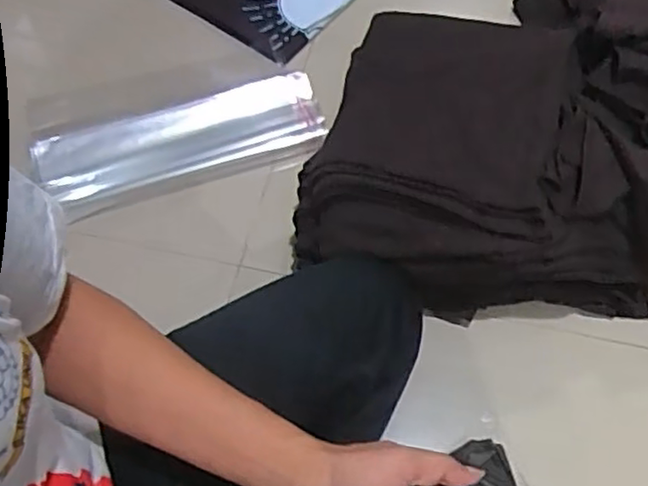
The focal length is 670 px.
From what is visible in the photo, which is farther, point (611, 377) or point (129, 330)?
point (611, 377)

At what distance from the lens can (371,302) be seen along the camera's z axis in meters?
0.674

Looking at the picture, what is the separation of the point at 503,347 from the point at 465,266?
0.472ft

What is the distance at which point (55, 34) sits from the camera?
0.970 meters

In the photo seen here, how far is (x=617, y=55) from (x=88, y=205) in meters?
0.668

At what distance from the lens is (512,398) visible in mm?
768

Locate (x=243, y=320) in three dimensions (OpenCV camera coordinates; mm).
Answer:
(-81, 78, 670)

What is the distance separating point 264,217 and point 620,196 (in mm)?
417

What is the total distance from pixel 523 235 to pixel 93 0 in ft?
2.392

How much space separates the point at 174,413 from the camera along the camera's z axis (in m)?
0.503

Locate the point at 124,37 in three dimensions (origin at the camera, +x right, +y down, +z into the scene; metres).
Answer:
(-0.295, -0.304, 0.984)

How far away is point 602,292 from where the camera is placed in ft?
2.449

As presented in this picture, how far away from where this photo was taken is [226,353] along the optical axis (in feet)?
2.158

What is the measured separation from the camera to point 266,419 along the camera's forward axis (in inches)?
19.97

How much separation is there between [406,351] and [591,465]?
0.276m

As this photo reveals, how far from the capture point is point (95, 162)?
0.875 m

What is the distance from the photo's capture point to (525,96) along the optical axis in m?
0.769

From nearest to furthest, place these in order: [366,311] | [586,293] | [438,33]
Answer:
1. [366,311]
2. [586,293]
3. [438,33]

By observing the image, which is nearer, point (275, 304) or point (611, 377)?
point (275, 304)

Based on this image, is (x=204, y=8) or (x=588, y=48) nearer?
(x=588, y=48)

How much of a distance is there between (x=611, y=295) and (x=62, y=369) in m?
0.575

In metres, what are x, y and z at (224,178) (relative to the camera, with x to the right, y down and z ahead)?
(-0.130, -0.084, 0.872)

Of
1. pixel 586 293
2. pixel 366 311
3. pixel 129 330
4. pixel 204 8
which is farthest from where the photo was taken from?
pixel 204 8
